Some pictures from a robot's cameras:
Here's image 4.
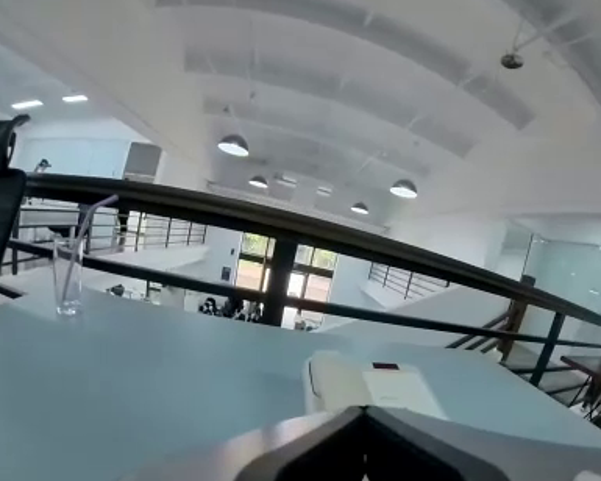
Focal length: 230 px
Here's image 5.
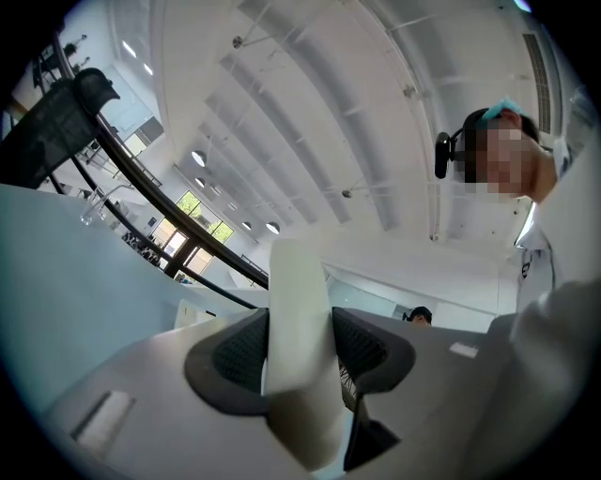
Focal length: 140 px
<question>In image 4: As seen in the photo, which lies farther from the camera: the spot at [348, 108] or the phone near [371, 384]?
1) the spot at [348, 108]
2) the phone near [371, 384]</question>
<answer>1</answer>
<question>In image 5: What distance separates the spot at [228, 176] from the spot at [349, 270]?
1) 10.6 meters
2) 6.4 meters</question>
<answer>2</answer>
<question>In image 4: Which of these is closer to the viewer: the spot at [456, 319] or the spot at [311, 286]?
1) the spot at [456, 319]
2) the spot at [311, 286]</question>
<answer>1</answer>
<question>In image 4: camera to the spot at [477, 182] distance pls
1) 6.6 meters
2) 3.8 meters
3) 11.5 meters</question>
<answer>2</answer>
